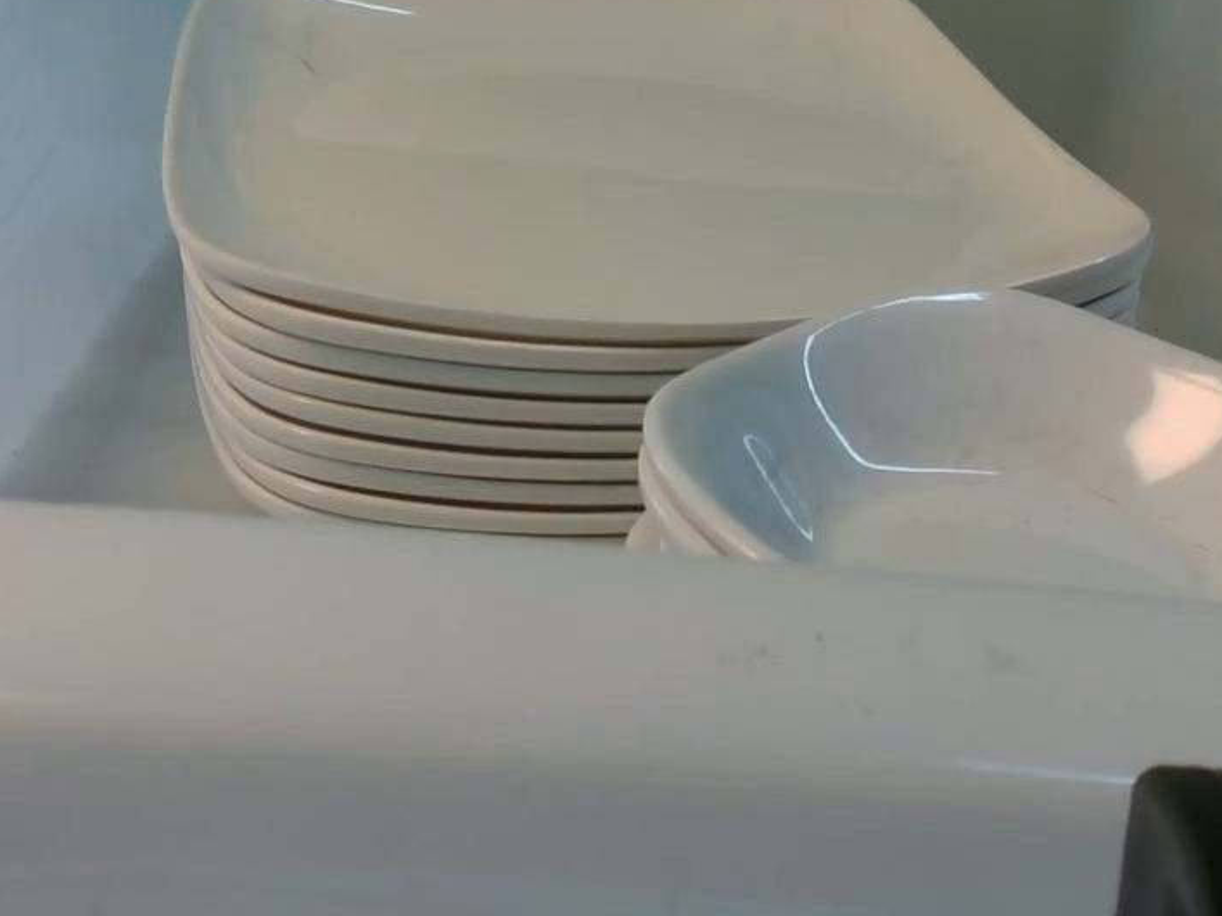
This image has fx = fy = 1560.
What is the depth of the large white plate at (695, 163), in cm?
41.0
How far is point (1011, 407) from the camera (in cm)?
31.0
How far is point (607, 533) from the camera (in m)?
0.363
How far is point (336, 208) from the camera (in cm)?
41.2
